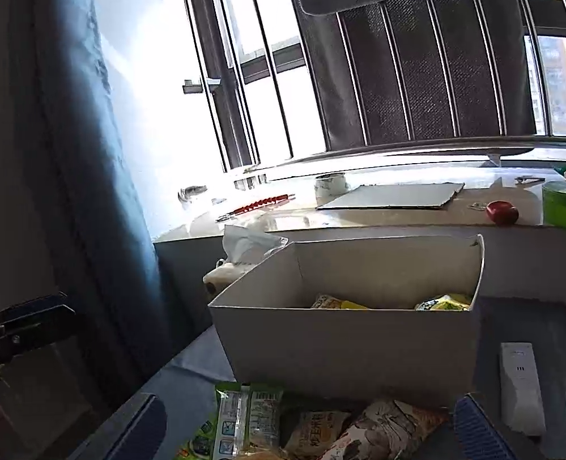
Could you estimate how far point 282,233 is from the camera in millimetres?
651

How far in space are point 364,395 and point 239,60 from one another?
1.11 m

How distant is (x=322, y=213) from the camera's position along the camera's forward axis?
710 millimetres

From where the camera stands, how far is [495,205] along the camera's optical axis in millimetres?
454

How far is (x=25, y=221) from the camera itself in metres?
0.90

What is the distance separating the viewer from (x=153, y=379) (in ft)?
1.55

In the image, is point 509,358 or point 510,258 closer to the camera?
point 509,358

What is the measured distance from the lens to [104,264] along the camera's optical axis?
2.388 ft

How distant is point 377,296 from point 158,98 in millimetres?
836

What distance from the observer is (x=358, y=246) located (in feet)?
1.64

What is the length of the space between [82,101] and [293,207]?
1.830 ft

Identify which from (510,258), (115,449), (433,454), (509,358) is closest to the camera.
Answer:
(115,449)

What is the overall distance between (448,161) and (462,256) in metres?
0.55

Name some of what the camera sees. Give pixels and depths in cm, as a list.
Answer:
- white cardboard box (347, 353): 32.2 cm
- white remote (520, 387): 25.8 cm

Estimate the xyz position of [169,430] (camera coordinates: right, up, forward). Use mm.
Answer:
(-144, -236, 357)

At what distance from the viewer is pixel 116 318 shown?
779mm

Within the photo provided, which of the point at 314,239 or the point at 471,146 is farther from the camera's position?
the point at 471,146

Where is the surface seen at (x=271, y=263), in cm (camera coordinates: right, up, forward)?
(-1.7, -4.8, 50.8)
